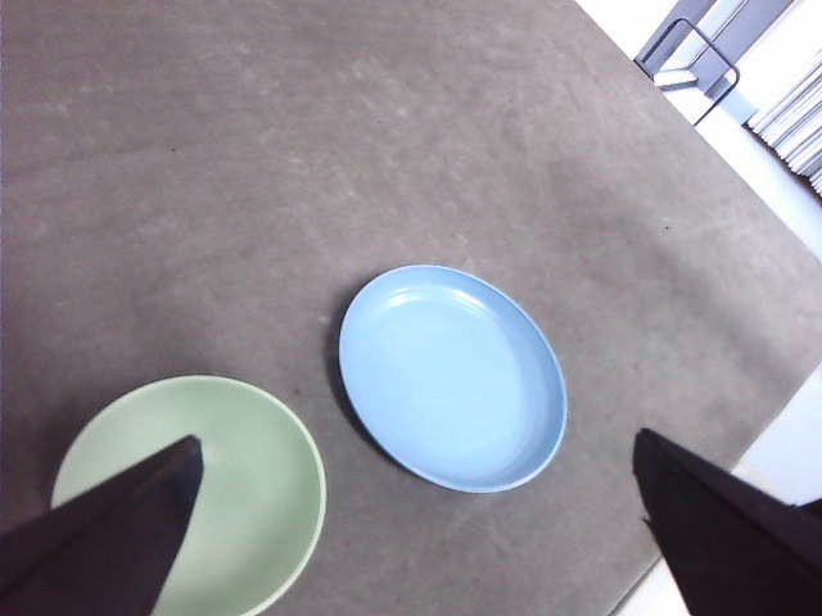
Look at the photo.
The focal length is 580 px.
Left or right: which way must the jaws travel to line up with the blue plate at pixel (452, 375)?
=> right
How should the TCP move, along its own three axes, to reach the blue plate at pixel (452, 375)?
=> 2.6 centimetres right; 15.1 centimetres down; 33.1 centimetres forward
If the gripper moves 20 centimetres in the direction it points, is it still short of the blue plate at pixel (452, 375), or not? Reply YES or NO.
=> YES
